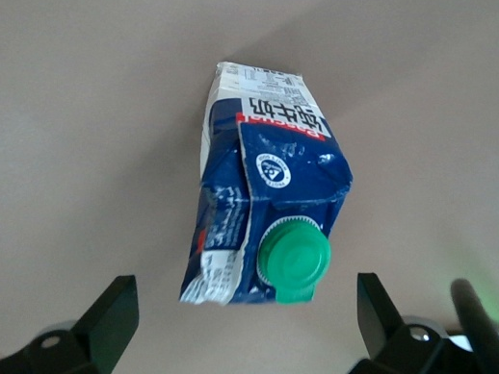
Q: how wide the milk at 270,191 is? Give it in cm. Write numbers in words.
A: Seven centimetres.
